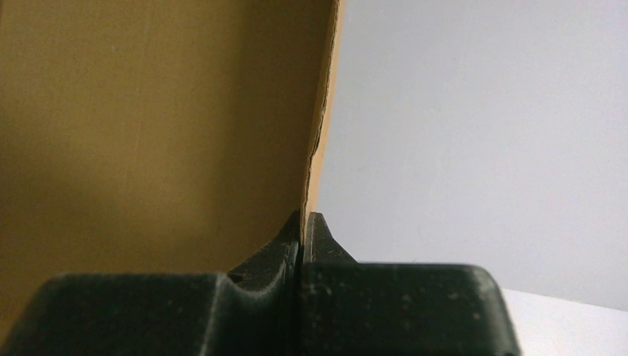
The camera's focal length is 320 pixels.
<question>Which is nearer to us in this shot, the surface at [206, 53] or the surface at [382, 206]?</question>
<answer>The surface at [206, 53]</answer>
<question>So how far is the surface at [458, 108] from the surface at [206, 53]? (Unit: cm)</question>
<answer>Approx. 50.2 cm</answer>
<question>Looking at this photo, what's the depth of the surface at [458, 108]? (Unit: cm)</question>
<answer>Approx. 56.7 cm</answer>
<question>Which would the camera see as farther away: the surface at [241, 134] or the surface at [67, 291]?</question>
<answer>The surface at [241, 134]</answer>
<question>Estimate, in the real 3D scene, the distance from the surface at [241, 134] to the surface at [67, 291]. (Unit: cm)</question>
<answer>Approx. 15.0 cm</answer>
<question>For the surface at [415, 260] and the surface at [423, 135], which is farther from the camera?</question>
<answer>The surface at [415, 260]</answer>
